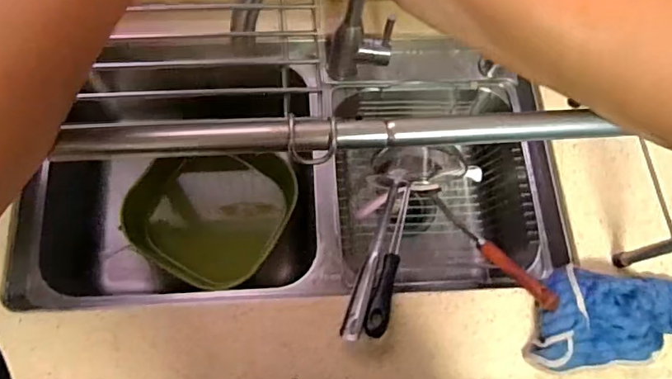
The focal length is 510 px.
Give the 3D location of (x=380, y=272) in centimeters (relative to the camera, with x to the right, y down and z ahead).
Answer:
(5.9, 11.1, 70.0)

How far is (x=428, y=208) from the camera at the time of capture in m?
1.004

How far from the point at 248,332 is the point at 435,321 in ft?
0.793

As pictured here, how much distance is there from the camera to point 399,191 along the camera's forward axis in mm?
806

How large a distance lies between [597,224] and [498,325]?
0.214m

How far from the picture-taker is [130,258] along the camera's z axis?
89.9 cm

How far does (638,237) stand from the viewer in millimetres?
763

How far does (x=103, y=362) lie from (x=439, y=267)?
57.9 centimetres

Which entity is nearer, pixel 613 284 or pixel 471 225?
pixel 613 284

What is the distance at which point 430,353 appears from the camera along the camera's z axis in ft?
2.199

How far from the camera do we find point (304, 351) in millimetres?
653

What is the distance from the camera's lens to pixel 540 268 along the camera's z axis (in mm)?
781

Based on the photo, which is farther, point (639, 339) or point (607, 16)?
point (639, 339)

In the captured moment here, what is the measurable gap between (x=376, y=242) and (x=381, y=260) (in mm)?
38

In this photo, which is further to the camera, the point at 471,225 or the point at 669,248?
the point at 471,225

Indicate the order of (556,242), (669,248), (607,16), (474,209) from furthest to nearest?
1. (474,209)
2. (556,242)
3. (669,248)
4. (607,16)

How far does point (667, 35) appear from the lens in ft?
0.630

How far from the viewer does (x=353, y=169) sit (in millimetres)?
925

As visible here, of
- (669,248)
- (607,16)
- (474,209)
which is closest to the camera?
(607,16)

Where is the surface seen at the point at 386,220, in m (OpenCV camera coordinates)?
(0.073, 0.044, 0.755)

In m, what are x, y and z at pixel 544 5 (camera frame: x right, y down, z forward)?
(0.084, -0.075, 0.209)

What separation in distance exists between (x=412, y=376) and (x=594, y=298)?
0.250 m

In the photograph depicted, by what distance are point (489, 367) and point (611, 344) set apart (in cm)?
15.4
